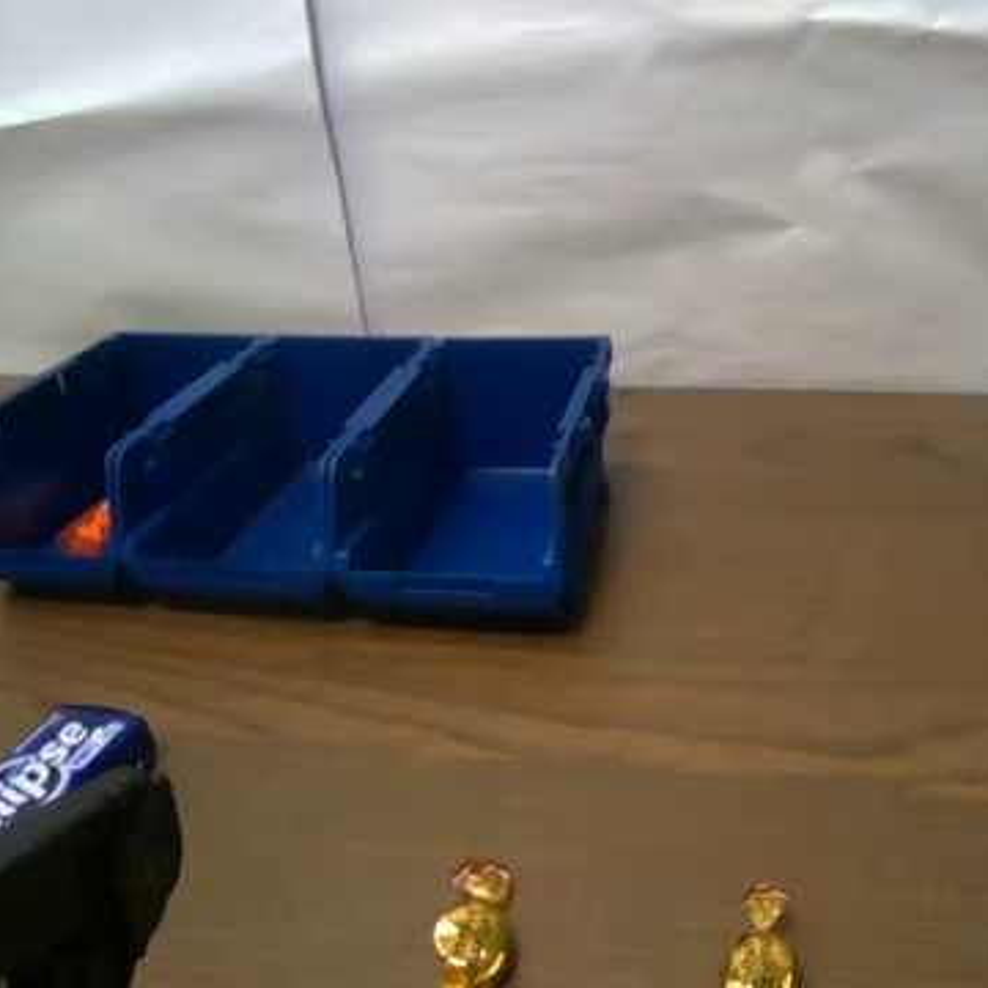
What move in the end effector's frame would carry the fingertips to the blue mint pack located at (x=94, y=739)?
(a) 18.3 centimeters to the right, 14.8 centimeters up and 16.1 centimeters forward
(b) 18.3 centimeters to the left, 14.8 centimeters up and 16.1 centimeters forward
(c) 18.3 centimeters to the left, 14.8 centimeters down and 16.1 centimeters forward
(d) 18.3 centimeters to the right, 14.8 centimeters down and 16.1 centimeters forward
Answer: (c)
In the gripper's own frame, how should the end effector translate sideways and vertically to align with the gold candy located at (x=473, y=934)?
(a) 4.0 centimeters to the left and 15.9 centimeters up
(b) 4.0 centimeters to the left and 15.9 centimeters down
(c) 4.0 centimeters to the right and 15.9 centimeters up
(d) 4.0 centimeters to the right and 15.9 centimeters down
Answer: (b)
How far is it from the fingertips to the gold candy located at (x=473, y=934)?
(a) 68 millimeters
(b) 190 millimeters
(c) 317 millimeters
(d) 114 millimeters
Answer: (b)
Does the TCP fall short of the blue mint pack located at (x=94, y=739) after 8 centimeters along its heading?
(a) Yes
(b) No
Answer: (a)
